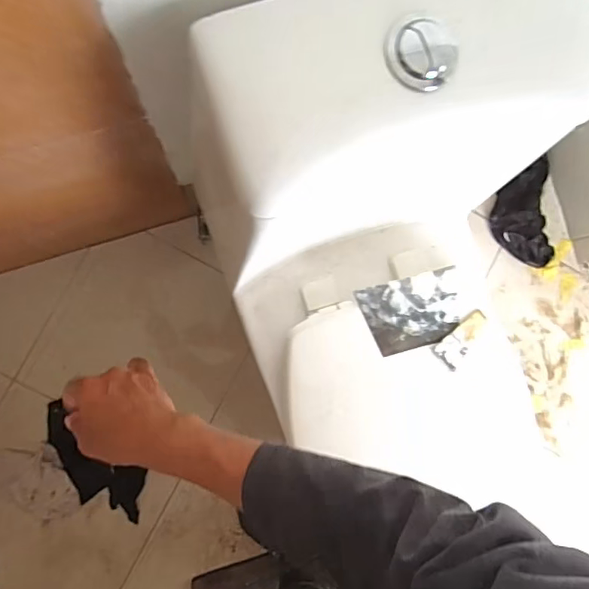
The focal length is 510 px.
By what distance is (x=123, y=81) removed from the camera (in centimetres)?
45.3

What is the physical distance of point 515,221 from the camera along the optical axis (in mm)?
1206

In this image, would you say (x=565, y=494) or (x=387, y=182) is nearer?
(x=387, y=182)

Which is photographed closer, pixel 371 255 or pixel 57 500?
pixel 371 255

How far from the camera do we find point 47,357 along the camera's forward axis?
110.9cm

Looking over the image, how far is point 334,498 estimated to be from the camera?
360 mm

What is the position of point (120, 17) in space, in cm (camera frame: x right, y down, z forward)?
(-12.7, -20.2, 37.3)

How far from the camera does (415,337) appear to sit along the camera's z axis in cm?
70.9

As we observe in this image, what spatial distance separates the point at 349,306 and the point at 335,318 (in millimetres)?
25

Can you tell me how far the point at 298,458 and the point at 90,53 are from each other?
0.35 metres

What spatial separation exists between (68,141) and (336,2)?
33.8 centimetres

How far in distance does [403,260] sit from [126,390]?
1.467 ft

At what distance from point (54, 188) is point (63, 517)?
0.77m

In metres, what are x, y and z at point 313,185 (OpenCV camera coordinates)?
(0.028, -0.159, 0.748)

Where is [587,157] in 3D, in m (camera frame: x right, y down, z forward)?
(0.640, -0.299, 1.120)

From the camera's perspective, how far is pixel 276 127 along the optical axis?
0.37 m

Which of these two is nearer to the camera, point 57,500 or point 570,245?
point 57,500

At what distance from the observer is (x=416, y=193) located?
0.74 meters

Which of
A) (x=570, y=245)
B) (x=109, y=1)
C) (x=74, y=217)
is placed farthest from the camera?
(x=570, y=245)

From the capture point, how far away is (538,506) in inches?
55.89

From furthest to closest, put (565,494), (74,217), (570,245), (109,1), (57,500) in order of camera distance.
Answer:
1. (565,494)
2. (570,245)
3. (57,500)
4. (74,217)
5. (109,1)

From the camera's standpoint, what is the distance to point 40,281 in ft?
3.64

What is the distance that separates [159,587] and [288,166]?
110.1cm
